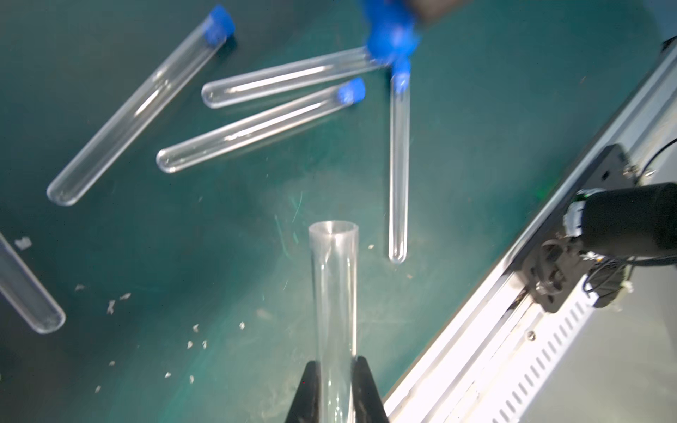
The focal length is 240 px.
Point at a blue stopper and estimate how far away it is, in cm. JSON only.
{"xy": [351, 91], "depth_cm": 19.1}
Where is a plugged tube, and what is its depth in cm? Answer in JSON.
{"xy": [233, 90], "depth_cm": 17.5}
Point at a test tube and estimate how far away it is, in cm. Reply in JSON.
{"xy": [198, 47], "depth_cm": 16.9}
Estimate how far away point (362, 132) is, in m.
0.202
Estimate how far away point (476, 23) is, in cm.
23.2
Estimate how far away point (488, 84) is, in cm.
23.6
